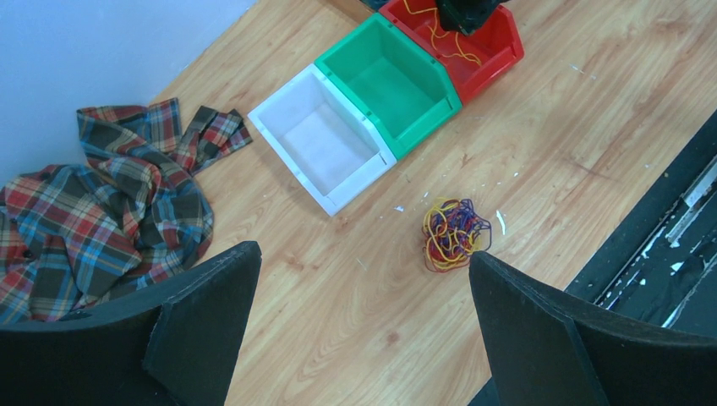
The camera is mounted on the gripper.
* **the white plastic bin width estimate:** 12 centimeters
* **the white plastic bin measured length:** 19 centimeters
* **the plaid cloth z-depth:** 53 centimeters
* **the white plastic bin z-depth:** 57 centimeters
